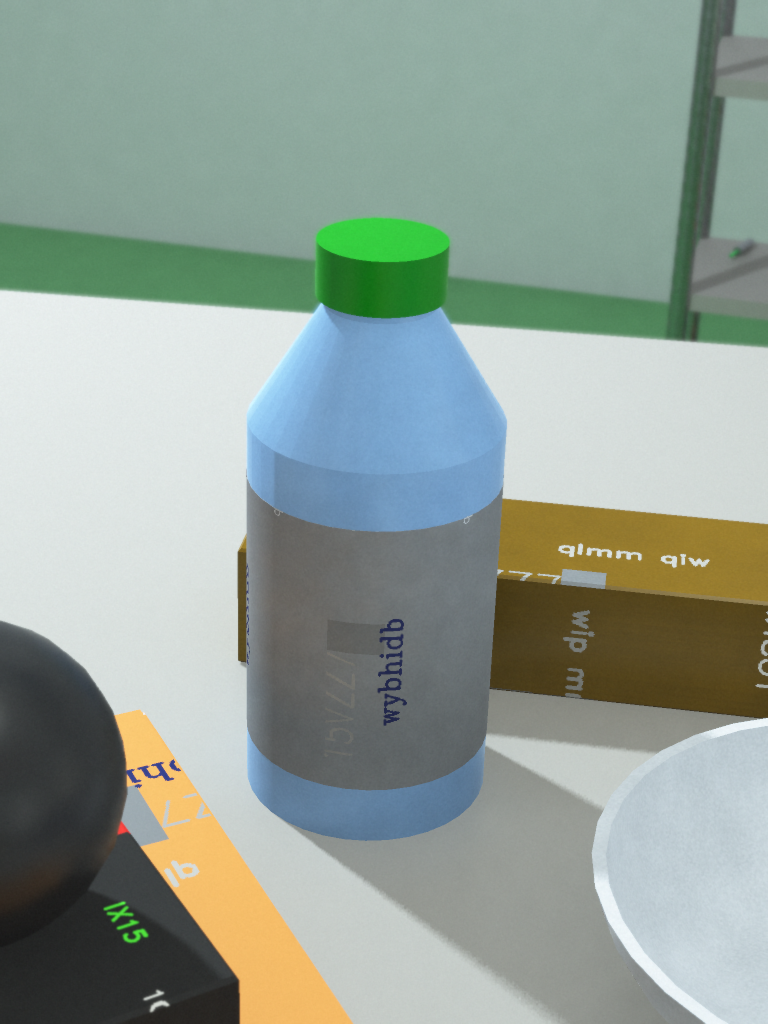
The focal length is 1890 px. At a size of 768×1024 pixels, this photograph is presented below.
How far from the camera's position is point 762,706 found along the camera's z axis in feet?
1.677

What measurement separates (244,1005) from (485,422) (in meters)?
0.142

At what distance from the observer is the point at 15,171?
11.086 ft

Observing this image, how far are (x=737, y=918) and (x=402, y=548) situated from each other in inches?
4.48

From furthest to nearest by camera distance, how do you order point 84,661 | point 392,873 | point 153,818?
1. point 84,661
2. point 392,873
3. point 153,818

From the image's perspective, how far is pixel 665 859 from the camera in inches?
16.80

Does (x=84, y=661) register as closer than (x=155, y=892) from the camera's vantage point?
No

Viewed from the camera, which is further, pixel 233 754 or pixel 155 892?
pixel 233 754

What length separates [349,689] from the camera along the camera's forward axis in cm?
44.0

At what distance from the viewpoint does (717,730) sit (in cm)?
44.3

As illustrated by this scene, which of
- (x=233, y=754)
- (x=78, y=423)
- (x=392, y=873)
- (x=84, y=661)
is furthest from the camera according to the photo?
(x=78, y=423)

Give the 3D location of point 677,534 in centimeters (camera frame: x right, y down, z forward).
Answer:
(8.2, 0.6, 53.0)

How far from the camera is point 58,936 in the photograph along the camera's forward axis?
33.0 cm

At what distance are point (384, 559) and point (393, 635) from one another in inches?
0.79

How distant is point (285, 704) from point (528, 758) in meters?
0.077

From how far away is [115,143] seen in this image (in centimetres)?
330.6

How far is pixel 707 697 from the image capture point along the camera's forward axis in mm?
513

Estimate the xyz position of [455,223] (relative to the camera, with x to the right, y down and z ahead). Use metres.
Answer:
(0.121, -0.490, 3.210)

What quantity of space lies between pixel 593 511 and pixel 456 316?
8.425 ft

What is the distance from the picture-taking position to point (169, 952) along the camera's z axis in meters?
0.327

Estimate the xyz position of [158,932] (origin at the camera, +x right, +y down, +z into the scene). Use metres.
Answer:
(-0.040, 0.074, 0.332)

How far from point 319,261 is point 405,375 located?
0.032 metres
